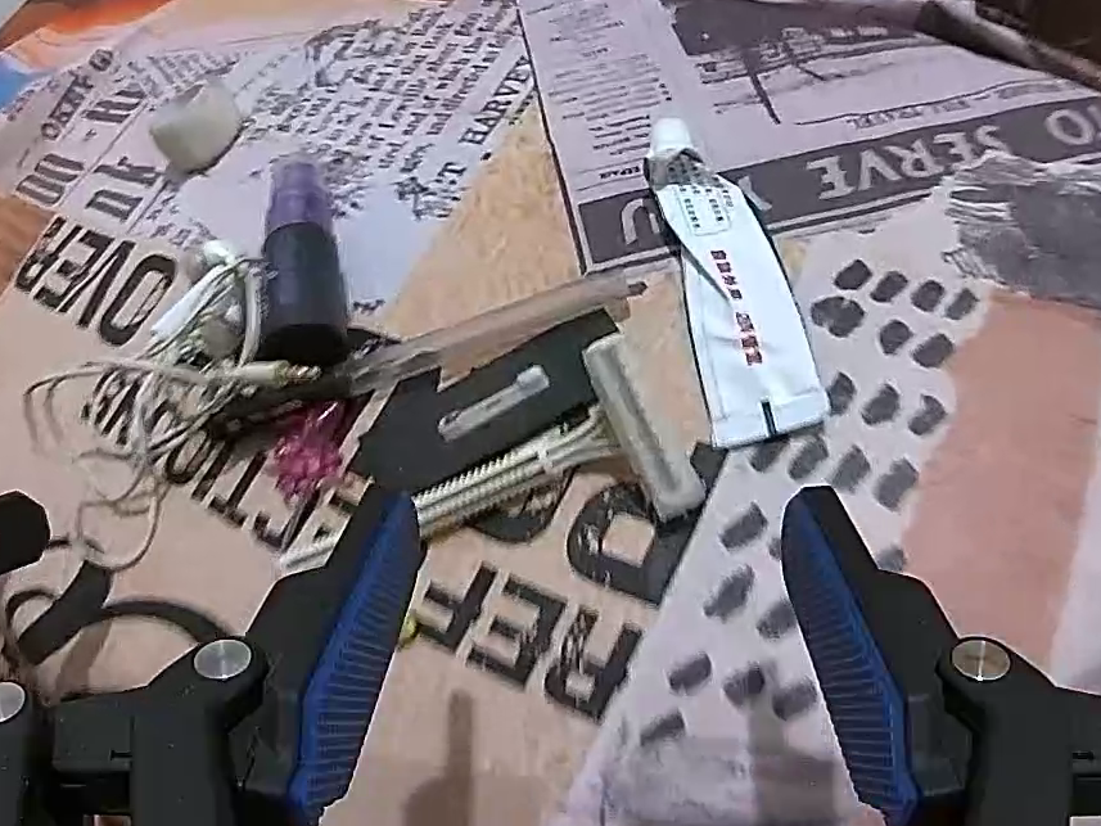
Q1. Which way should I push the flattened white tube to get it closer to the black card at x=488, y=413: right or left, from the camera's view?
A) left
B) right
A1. A) left

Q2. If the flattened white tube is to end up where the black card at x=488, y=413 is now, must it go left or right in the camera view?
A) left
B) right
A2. A) left

